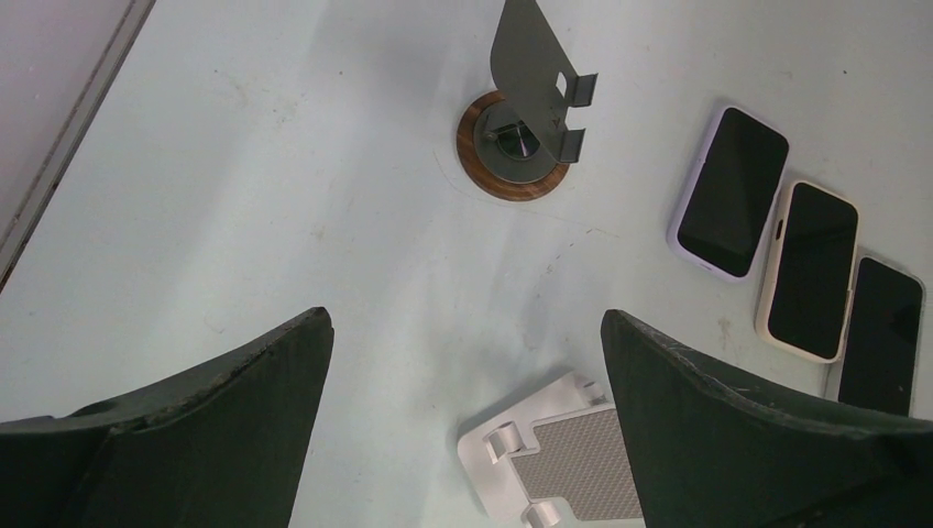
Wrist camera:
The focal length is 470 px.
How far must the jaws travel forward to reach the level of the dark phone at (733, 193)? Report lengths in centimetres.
21.8
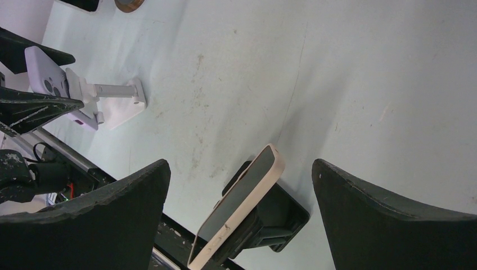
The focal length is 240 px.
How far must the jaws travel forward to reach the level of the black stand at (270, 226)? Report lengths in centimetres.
1.0
